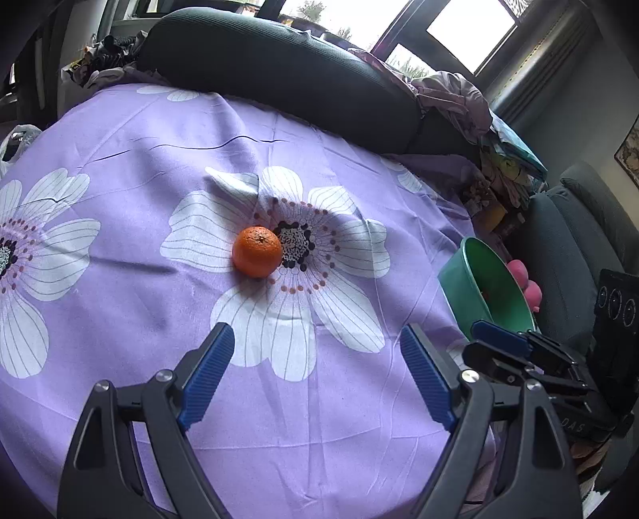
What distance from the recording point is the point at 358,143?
557 mm

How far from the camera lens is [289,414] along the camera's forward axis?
0.14 metres

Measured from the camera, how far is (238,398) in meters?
0.13

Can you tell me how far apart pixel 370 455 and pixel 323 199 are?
25.6cm

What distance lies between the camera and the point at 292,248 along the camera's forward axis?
23.2 centimetres

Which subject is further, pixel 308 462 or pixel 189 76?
pixel 189 76

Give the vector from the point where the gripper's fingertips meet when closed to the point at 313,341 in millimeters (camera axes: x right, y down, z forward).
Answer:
(-6, 32, 64)

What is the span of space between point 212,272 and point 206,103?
1.169ft

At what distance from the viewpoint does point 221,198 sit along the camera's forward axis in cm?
20.7

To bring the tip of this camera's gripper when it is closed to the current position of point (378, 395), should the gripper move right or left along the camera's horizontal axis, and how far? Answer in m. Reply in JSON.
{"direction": "right", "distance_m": 0.049}

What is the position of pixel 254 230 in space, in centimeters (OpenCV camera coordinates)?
(-5.3, -2.5, 19.3)

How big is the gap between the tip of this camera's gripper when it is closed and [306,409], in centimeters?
7.3

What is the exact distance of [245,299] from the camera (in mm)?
182

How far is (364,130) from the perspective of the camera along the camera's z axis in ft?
1.77

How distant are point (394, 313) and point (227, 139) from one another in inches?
11.96

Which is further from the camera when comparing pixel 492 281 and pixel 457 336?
pixel 492 281

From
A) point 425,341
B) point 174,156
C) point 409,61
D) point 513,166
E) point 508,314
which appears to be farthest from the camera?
point 409,61

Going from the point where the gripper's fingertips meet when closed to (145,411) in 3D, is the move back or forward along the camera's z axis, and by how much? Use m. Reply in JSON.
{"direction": "back", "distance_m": 0.082}

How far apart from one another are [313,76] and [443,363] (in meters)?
0.58

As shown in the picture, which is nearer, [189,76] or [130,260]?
[130,260]

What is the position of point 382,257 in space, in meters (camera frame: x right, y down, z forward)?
(0.069, -0.004, 0.270)

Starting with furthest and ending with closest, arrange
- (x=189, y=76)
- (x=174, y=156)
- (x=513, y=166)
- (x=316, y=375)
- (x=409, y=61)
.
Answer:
1. (x=409, y=61)
2. (x=513, y=166)
3. (x=189, y=76)
4. (x=174, y=156)
5. (x=316, y=375)

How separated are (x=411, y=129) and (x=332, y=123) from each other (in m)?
0.23

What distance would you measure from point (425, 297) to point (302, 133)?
356 mm

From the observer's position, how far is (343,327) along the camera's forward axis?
213mm

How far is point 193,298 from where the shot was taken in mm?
145

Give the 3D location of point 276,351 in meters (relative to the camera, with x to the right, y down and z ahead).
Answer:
(-0.033, 0.067, 0.172)
